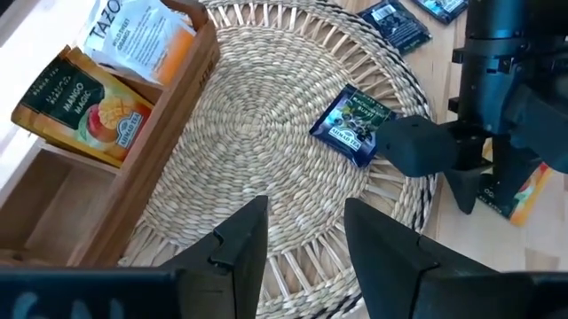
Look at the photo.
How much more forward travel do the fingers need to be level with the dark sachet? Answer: 0.178 m
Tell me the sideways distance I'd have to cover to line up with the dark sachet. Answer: right by 0.058 m
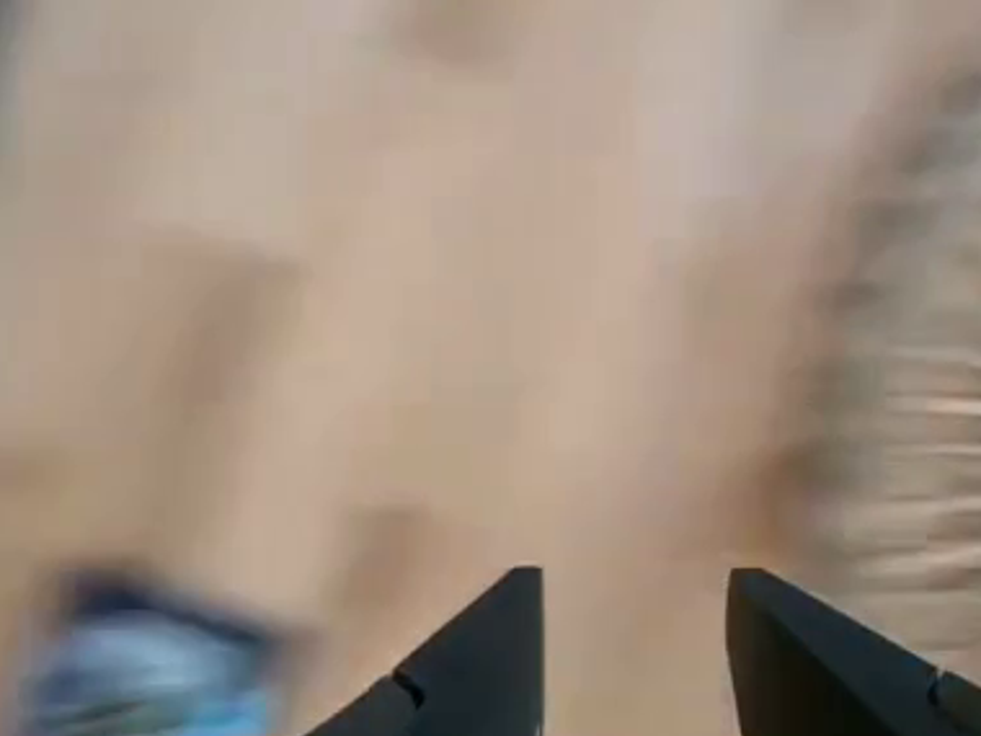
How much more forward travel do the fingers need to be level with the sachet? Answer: 0.095 m
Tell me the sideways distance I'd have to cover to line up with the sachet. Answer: left by 0.126 m
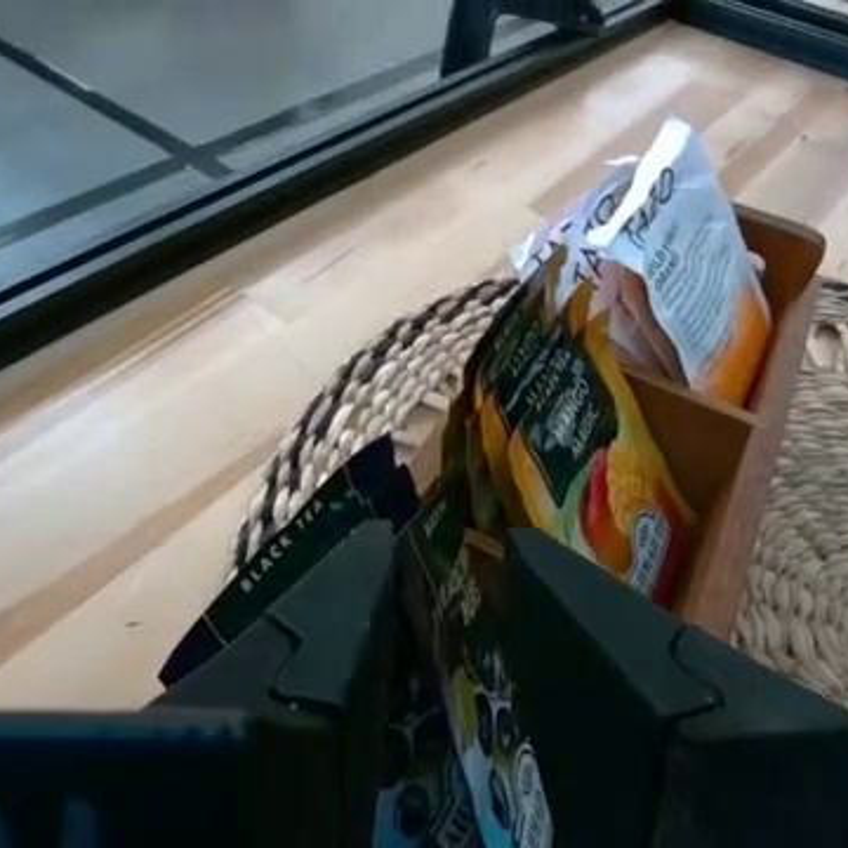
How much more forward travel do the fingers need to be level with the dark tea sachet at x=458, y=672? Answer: 0.010 m
